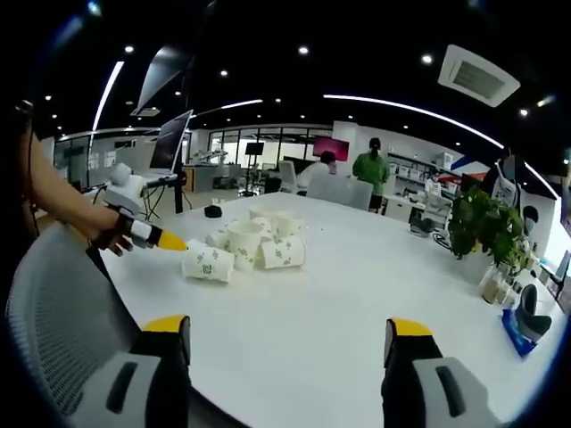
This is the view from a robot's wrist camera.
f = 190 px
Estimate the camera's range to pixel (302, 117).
About 482.2 centimeters from the camera.

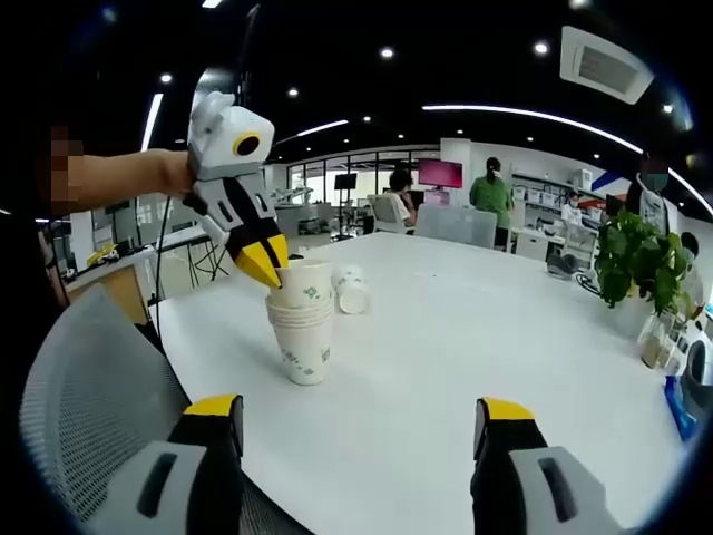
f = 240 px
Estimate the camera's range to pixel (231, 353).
About 30.5 centimeters from the camera.

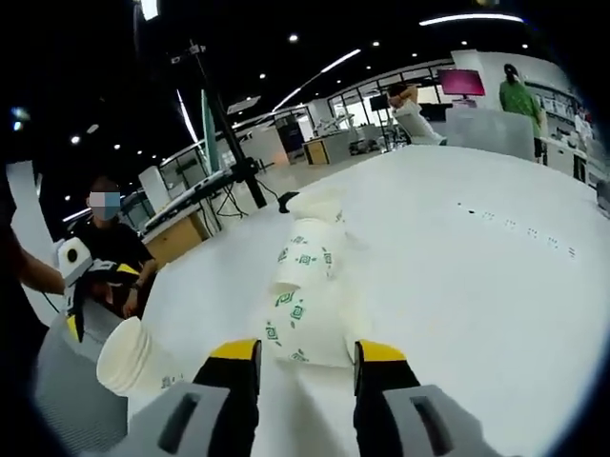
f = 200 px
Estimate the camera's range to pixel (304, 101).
About 482.3 centimeters from the camera.

